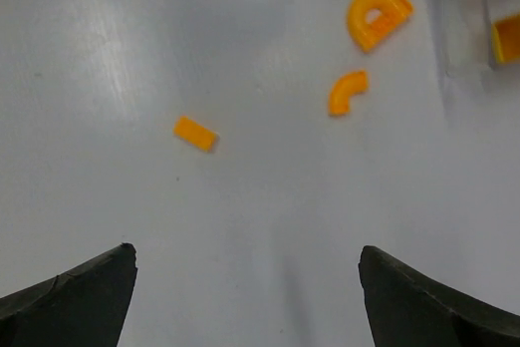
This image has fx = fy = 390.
Would the small orange lego @ 355,83 mostly fit inside a crop of the image's left half?
no
After flipping this image so left swaps with right, is the small orange lego @ 355,83 on the right or left?
left
